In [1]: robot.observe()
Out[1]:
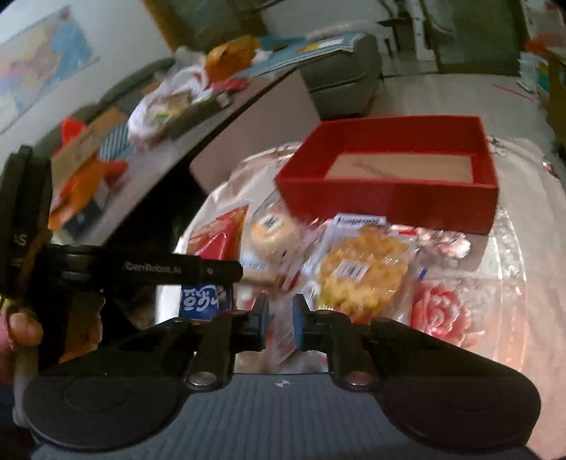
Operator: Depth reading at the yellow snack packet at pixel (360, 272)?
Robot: 239 millimetres
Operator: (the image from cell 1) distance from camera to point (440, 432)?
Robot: 33 millimetres
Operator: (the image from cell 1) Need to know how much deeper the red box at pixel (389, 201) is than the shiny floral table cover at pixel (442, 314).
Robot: 52 millimetres
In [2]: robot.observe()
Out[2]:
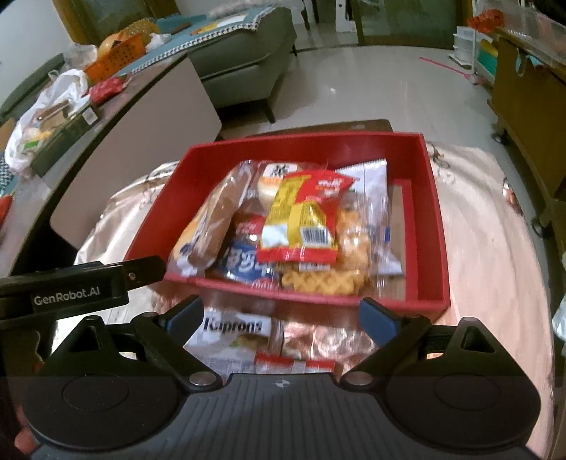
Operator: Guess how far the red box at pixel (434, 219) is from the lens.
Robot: 177 millimetres
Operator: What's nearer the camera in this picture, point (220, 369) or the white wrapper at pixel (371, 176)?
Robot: point (220, 369)
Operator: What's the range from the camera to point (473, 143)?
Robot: 641 millimetres
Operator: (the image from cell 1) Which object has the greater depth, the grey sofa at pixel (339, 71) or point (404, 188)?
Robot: the grey sofa at pixel (339, 71)
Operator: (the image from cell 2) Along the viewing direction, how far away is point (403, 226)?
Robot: 253 millimetres
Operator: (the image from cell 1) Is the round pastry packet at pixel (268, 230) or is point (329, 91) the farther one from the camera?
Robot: point (329, 91)
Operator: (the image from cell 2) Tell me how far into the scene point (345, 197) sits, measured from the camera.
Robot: 237 millimetres
